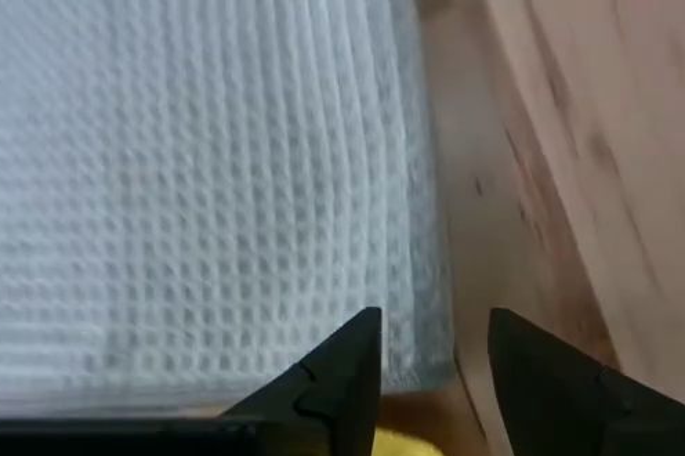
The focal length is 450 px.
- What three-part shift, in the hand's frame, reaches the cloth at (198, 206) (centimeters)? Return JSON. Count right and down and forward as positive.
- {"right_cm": -7.2, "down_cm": -2.2, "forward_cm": 3.5}
